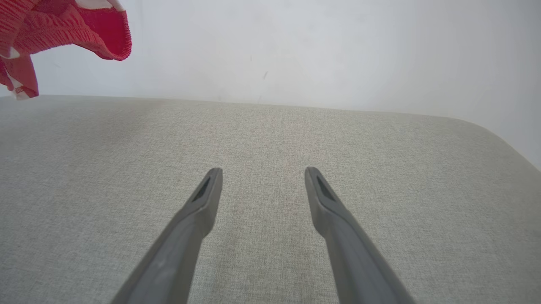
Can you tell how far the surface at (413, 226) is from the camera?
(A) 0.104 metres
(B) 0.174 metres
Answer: B
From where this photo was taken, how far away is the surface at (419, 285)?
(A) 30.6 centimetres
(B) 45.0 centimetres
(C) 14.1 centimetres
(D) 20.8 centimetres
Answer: C
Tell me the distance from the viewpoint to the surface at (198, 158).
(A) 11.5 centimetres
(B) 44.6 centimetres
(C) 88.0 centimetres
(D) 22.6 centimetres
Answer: D
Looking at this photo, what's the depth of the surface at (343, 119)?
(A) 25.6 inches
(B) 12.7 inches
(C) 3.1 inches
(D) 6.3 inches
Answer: B
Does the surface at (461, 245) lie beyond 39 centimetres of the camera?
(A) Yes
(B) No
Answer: B
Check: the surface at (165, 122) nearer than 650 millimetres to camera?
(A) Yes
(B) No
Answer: A
